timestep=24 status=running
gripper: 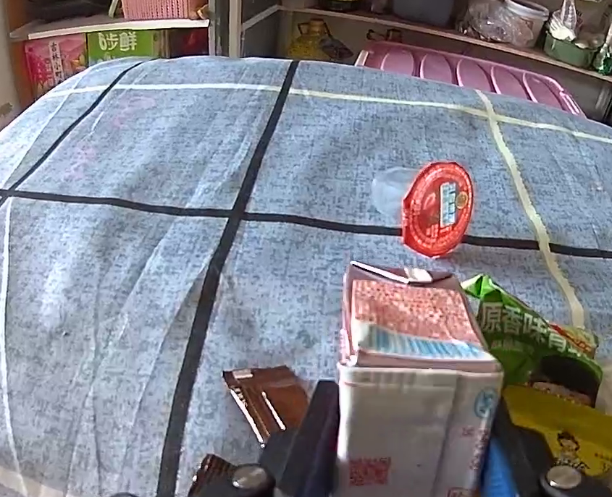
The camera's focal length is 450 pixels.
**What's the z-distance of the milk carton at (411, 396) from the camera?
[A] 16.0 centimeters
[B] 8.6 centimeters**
[B] 8.6 centimeters

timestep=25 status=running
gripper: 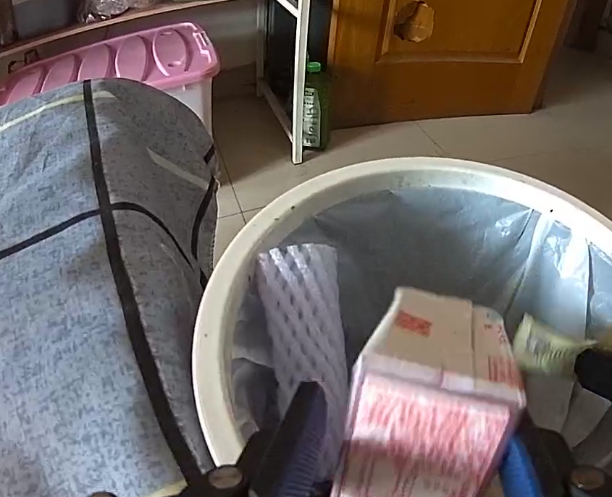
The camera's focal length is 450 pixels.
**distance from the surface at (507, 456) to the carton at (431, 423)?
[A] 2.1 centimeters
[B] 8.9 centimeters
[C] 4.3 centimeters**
[A] 2.1 centimeters

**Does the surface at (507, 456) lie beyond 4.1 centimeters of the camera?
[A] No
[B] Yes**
[B] Yes

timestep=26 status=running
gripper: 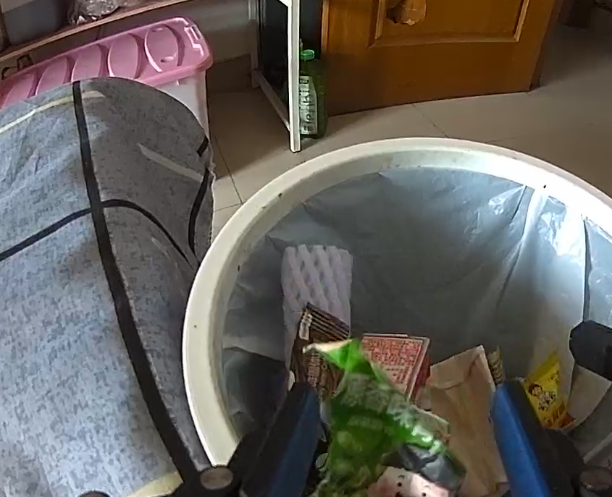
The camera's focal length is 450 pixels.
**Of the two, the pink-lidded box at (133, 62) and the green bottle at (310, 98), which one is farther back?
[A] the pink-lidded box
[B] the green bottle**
[B] the green bottle

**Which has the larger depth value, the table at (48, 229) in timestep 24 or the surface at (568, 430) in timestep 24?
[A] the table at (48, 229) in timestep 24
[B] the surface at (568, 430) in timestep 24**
[A] the table at (48, 229) in timestep 24

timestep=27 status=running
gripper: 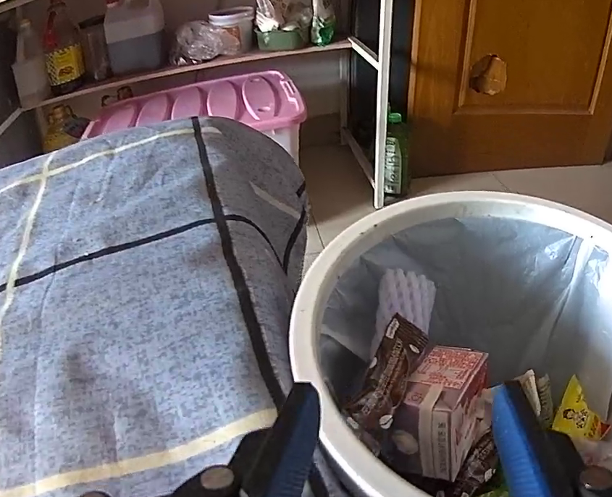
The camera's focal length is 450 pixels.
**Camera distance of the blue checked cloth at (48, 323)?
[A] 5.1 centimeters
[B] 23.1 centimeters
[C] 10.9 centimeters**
[B] 23.1 centimeters

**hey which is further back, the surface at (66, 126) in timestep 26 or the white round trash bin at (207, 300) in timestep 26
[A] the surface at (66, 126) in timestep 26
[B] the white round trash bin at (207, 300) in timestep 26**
[A] the surface at (66, 126) in timestep 26

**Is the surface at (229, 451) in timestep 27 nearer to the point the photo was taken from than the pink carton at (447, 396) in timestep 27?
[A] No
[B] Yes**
[B] Yes

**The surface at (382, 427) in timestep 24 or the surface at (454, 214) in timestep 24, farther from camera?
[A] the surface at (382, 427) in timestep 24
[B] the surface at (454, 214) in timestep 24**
[B] the surface at (454, 214) in timestep 24

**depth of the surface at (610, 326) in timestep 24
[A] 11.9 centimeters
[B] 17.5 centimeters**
[B] 17.5 centimeters

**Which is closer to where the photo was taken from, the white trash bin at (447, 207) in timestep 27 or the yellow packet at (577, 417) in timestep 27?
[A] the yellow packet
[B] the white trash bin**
[A] the yellow packet

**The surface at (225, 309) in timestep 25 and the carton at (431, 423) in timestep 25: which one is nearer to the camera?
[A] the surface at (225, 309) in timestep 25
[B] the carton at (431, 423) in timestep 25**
[B] the carton at (431, 423) in timestep 25

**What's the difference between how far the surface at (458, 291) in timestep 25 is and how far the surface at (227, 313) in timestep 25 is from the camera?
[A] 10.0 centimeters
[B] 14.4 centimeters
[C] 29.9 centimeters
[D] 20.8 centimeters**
[A] 10.0 centimeters

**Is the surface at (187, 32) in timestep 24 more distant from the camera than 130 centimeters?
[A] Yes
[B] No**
[B] No

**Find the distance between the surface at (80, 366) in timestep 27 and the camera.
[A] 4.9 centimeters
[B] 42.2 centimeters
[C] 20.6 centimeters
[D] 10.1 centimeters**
[C] 20.6 centimeters

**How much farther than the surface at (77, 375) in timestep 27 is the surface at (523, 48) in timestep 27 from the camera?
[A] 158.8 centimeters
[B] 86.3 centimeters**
[B] 86.3 centimeters

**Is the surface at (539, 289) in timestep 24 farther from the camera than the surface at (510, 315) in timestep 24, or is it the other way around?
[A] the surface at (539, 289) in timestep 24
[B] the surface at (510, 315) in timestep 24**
[A] the surface at (539, 289) in timestep 24

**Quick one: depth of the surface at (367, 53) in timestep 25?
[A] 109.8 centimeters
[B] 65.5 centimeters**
[A] 109.8 centimeters

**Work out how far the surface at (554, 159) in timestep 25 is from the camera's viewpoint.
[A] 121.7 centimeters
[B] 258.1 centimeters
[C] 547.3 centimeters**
[A] 121.7 centimeters

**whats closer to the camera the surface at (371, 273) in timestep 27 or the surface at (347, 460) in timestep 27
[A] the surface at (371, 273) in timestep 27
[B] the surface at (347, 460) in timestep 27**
[B] the surface at (347, 460) in timestep 27

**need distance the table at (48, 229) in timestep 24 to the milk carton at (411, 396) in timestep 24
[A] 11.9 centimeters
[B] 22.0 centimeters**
[B] 22.0 centimeters

